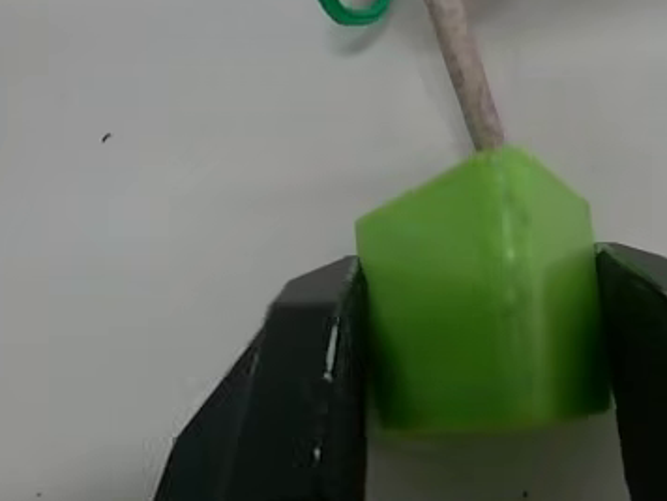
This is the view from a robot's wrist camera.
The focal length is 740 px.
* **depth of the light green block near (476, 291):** 0.08 m
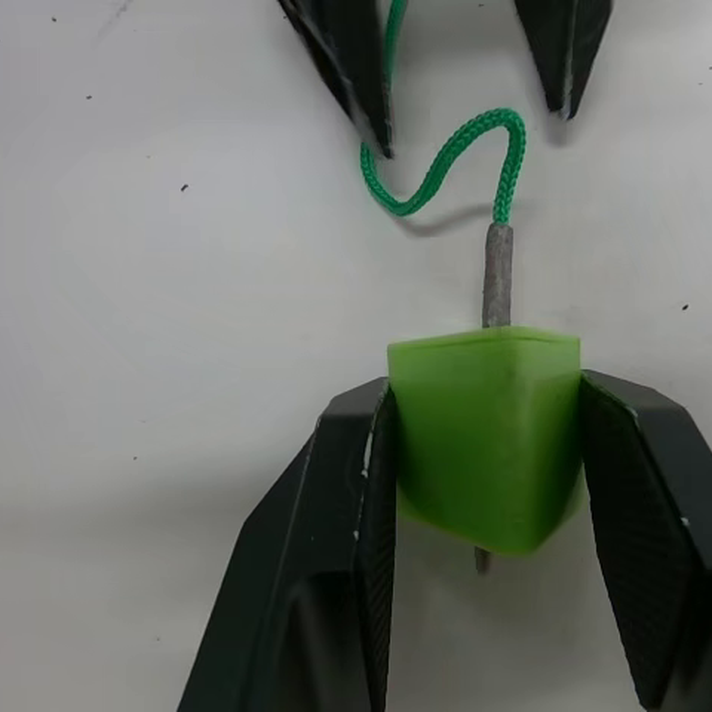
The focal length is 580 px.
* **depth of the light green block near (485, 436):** 0.08 m
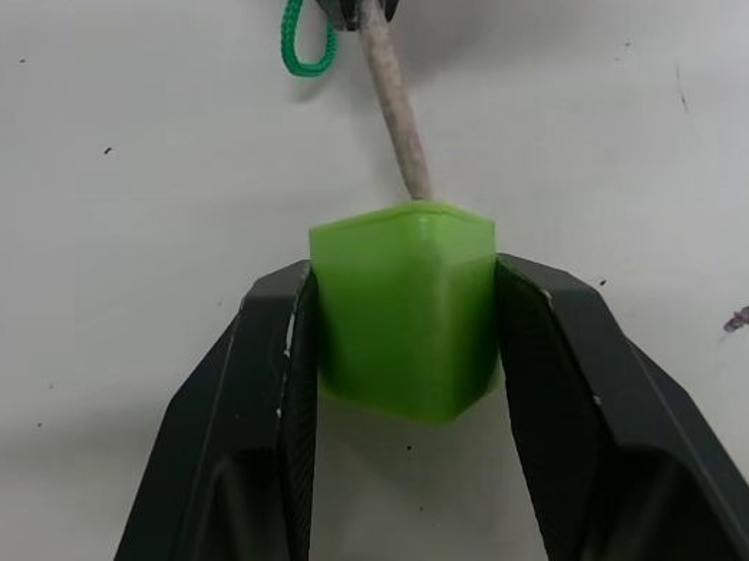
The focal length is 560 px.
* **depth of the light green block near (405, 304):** 0.08 m
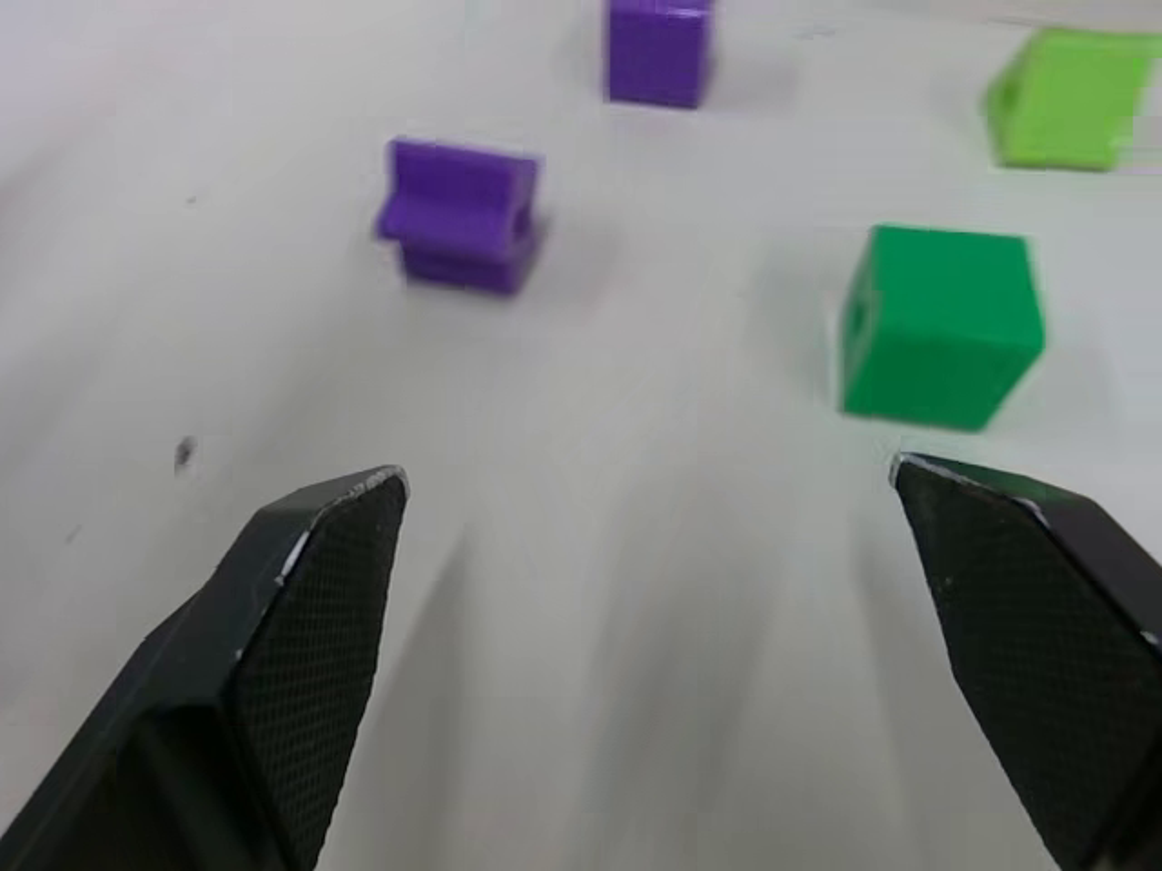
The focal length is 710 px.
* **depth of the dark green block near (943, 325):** 0.13 m
